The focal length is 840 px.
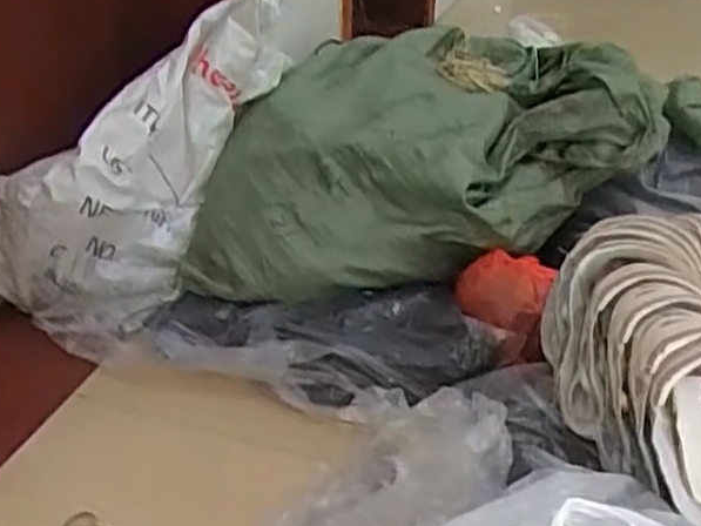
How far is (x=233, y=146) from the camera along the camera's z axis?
4.634 ft

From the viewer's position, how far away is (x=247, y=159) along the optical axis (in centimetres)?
139.0

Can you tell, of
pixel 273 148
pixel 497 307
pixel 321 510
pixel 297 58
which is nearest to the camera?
pixel 321 510

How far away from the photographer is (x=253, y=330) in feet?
4.117

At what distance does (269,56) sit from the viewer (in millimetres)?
1421

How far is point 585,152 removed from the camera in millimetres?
1375

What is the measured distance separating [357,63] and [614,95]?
43.7 cm

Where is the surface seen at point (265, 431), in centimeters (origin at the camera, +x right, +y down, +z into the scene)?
(-11.9, 23.9, 121.7)

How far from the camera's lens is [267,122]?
139.8 cm

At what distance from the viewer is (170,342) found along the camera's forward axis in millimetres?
1304

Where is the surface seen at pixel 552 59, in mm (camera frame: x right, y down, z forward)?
(418, -422, 1688)

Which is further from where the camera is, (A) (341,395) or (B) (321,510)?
(A) (341,395)

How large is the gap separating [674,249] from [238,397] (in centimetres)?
64.4

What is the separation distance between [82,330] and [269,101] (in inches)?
18.76

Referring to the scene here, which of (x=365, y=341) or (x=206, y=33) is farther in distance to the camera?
(x=206, y=33)

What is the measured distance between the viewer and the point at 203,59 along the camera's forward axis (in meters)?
1.382

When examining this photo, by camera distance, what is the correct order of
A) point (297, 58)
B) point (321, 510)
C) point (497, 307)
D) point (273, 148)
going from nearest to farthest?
point (321, 510), point (497, 307), point (273, 148), point (297, 58)

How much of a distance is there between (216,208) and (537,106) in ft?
1.878

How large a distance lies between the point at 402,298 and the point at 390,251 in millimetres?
76

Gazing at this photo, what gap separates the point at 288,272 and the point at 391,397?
28.9 cm

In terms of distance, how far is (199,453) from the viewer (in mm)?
1246

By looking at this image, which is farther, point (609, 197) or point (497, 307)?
point (609, 197)

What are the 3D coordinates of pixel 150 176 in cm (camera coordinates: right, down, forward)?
(-32.7, -14.3, 138.5)
